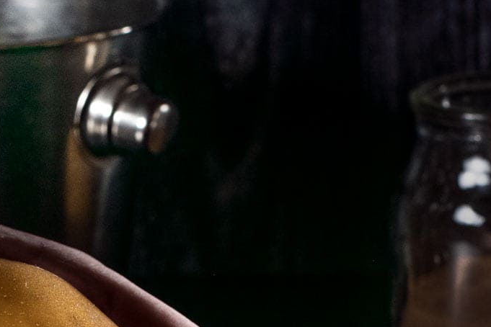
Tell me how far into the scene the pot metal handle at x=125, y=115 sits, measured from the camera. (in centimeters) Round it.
65
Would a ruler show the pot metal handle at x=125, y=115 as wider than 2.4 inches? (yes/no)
No
